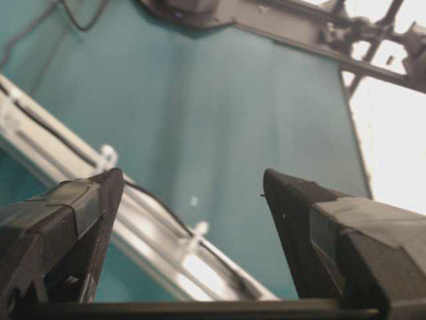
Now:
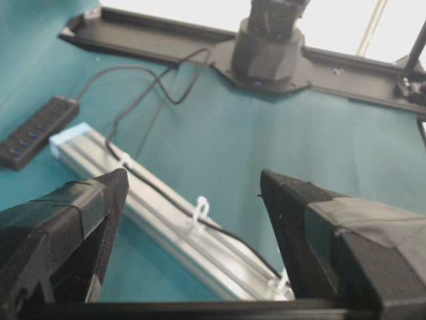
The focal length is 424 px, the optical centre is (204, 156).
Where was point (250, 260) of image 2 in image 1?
[162, 217]
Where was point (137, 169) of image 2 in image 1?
[31, 107]
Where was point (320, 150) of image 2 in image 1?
[241, 94]
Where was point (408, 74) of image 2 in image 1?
[332, 19]
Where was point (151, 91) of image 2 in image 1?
[54, 12]
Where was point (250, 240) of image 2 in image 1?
[162, 192]
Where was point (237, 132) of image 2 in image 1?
[153, 69]
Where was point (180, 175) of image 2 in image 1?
[84, 115]
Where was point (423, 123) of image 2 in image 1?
[343, 72]
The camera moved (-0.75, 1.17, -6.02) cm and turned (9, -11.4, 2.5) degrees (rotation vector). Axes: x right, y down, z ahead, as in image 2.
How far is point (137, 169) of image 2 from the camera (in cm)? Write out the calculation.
Match in image 1: (31, 107)
Lens distortion: small
Without the rotation = (31, 107) rotated by (-9, 11.4, -2.5) degrees = (123, 180)
Parallax in x = 123 - 137 = -14 px
Pixels from centre = 123 - 204 = -81 px
Depth = (focal length * move right - pixels from centre * move ahead) / parallax = (424 * (-0.75) - (-81) * (-6.02)) / (-14) = (-318 - 487.62) / (-14) = -805.62 / (-14) = 57.5 cm
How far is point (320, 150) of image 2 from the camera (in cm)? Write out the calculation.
Match in image 1: (241, 94)
Lens distortion: small
Without the rotation = (241, 94) rotated by (-9, 11.4, -2.5) degrees = (327, 157)
Parallax in x = 327 - 320 = 7 px, too small to triangulate
Estimated depth ~ 70.0 cm
